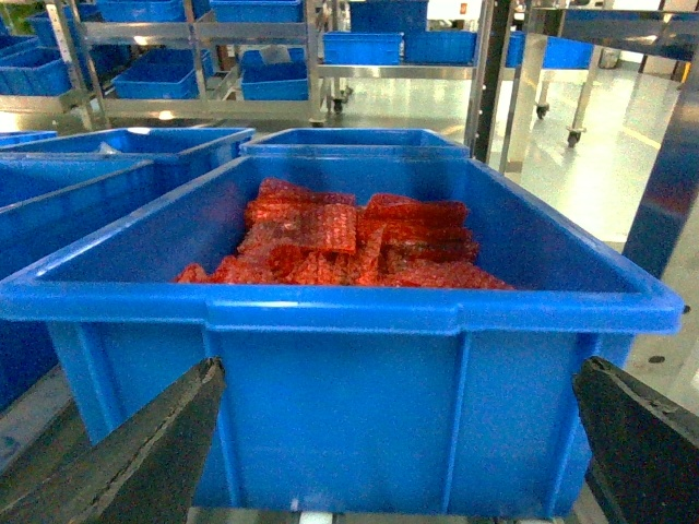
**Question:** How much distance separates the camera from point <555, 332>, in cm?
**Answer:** 22.1

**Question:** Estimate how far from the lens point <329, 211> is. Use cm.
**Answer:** 58.4

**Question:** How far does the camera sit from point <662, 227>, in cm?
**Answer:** 31.2

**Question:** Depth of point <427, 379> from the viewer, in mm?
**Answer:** 234

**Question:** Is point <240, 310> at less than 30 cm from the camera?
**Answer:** yes

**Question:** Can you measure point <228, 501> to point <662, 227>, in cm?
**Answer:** 35.5

